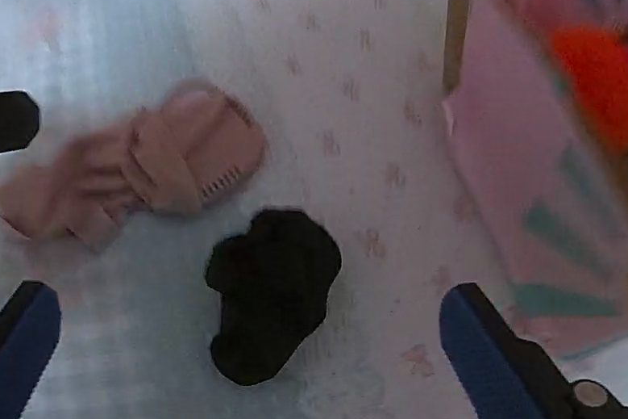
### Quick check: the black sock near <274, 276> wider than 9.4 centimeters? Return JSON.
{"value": false}

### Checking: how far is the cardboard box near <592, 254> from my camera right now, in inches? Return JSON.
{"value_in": 5.1}

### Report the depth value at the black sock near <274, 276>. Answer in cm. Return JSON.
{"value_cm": 18.8}

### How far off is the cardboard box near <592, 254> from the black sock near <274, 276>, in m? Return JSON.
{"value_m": 0.117}

